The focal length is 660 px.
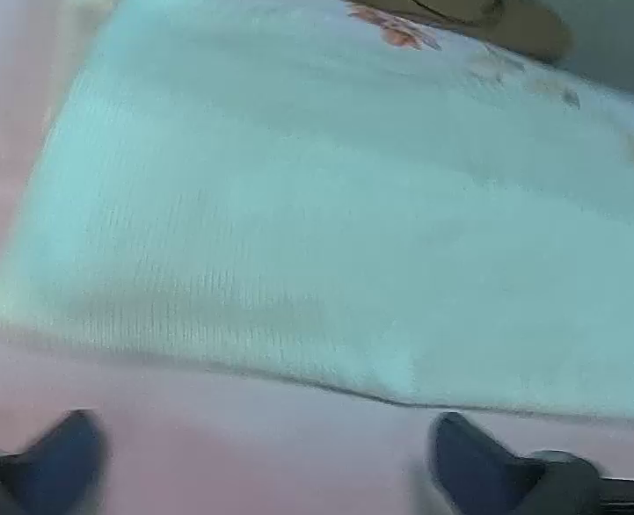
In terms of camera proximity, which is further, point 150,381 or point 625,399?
point 625,399

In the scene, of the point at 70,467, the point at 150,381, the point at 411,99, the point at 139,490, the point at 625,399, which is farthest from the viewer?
the point at 411,99

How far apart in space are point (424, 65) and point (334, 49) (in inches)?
2.78

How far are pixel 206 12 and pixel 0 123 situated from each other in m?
0.18

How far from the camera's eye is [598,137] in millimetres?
455

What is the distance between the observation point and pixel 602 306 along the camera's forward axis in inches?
11.11

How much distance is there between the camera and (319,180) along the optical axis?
0.905ft

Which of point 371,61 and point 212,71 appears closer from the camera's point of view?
point 212,71

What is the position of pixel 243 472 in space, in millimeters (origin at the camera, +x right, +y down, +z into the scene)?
(-18, 55, 163)

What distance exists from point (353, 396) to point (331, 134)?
153 millimetres

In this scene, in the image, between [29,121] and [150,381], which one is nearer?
[150,381]

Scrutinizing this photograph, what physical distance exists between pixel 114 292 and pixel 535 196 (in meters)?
0.23

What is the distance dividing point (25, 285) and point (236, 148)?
11.7 centimetres

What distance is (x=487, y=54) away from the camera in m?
0.51

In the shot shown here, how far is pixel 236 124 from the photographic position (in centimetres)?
28.7

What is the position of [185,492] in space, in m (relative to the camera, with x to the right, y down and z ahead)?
(-0.032, 0.057, 0.152)

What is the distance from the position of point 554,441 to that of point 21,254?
0.18 m

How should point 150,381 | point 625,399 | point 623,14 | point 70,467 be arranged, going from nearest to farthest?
point 70,467
point 150,381
point 625,399
point 623,14

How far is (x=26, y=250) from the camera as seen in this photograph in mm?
191

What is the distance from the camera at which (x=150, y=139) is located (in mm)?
256

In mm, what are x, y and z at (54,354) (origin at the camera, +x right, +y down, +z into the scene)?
(-71, 26, 168)

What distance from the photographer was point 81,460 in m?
0.12

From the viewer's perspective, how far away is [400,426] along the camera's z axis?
191 millimetres
